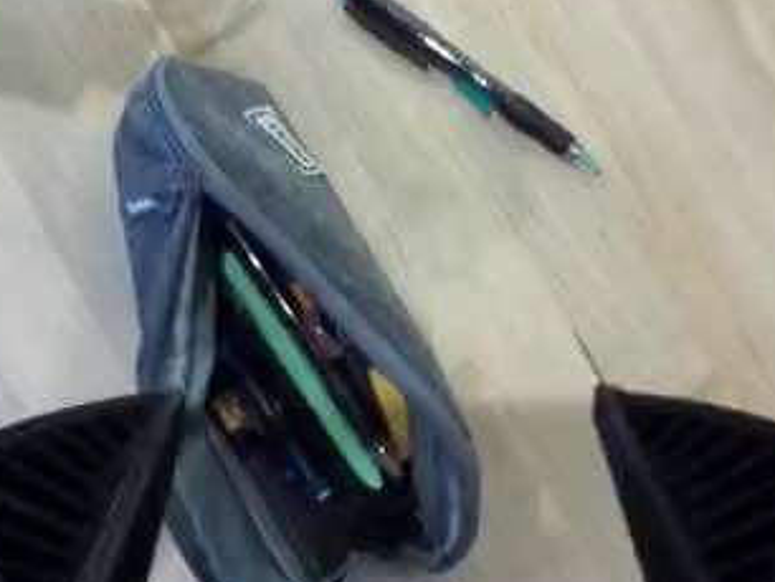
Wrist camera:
(1) Does a 20 cm opening suffice to grasp the bag at (219,168) across its width? Write 1 for yes and 0 for no.
Solution: 1
(2) How long is the bag at (219,168) in actual size? Answer in centimeters.
Solution: 21.4
(3) Estimate the distance that separates the pen at (403,31) and the bag at (219,168). Answer in centimeters.
Solution: 13.5
(4) In terms of distance to the camera, which is greater: the bag at (219,168) or the pen at (403,31)?
Solution: pen
